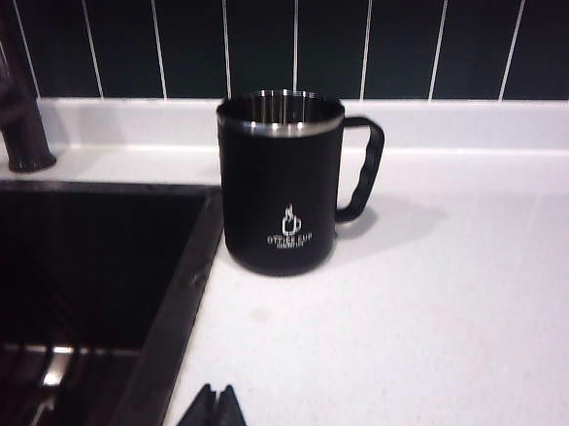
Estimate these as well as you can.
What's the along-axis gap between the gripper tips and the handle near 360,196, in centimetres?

24 cm.

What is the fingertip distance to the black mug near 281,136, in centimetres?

19 cm.

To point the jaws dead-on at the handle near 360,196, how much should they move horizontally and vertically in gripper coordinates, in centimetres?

Right: 8 cm, down: 7 cm.

